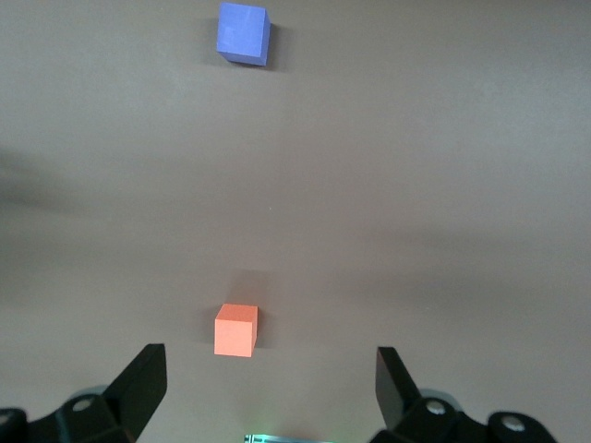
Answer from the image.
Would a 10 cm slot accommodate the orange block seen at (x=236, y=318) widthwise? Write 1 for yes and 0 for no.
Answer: 1
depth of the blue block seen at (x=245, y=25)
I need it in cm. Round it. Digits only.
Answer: 46
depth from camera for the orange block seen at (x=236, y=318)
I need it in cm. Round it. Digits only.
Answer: 58
